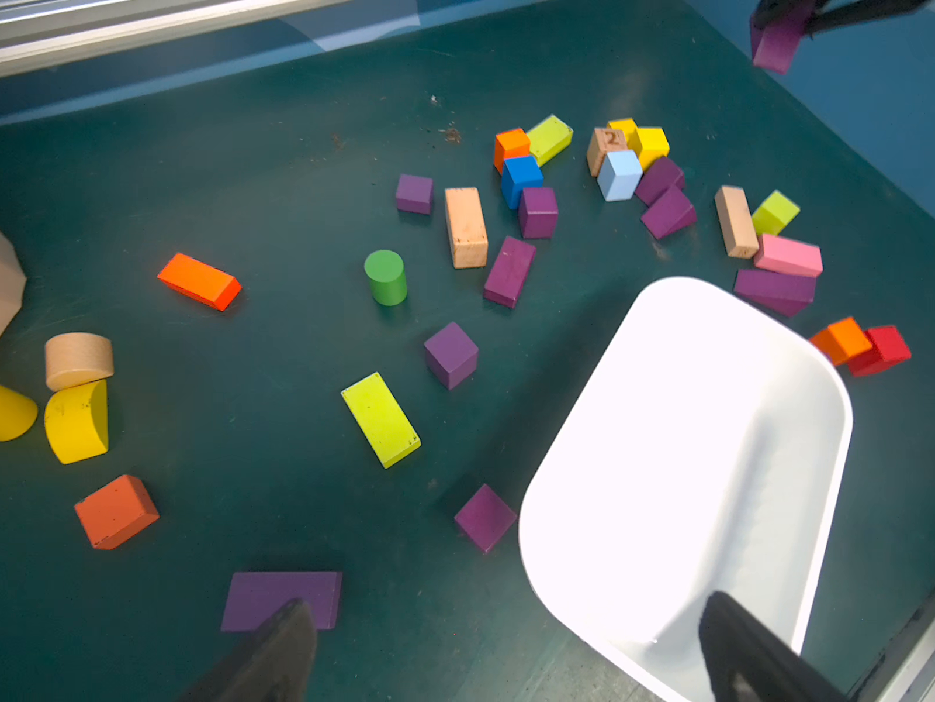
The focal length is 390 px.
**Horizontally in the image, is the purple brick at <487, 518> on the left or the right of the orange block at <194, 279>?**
right

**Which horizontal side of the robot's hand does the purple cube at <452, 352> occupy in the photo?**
left

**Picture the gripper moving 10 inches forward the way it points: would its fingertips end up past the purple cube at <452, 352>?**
yes

